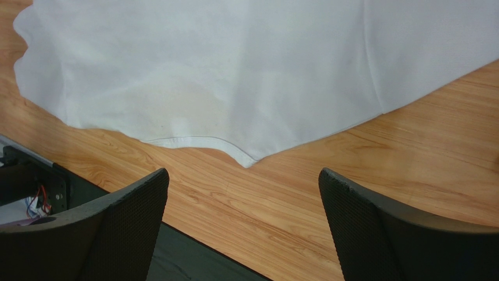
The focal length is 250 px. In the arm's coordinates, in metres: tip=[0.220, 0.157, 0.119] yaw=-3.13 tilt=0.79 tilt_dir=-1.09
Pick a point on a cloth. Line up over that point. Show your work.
Cloth: pixel (243, 77)
Going straight down, the gripper lands at: (293, 137)
Offset right in the picture ≈ -0.052 m
Offset up in the picture ≈ 0.059 m
Picture right, in the arm's axes = (cos(yaw), sin(yaw)) = (cos(-3.13), sin(-3.13)) = (-1.000, -0.012)
Picture up, in the arm's axes = (-sin(yaw), cos(yaw)) = (0.012, -1.000)
Move = offset right × picture right + offset up × picture up = -0.052 × (-1.000, -0.012) + 0.059 × (0.012, -1.000) = (0.053, -0.058) m
Goal = tip + move = (0.220, 0.157) + (0.053, -0.058) = (0.273, 0.099) m
Length of the move = √(0.053² + (-0.058)²) = 0.079 m
Lined up to begin with (within 0.02 m)? 0.079 ≥ 0.02, so no
